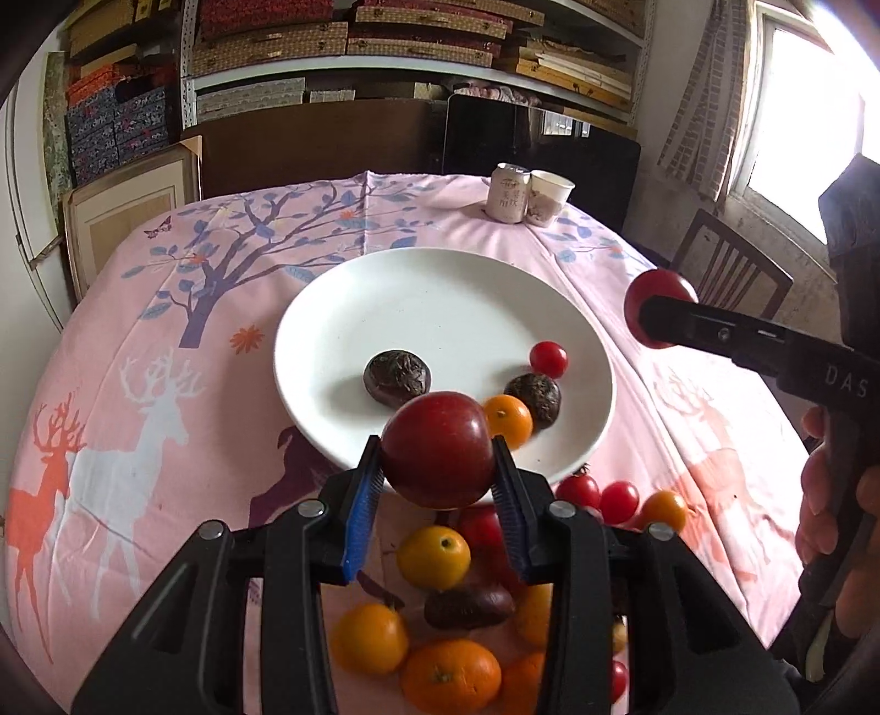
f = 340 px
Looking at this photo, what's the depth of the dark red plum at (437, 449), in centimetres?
roughly 10 cm
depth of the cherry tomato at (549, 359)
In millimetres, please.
roughly 253 mm
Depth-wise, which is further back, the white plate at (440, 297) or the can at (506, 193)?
the can
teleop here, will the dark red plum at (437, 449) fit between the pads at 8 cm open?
yep
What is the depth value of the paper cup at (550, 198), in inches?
roughly 19 in
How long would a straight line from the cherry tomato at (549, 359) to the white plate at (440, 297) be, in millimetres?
roughly 124 mm
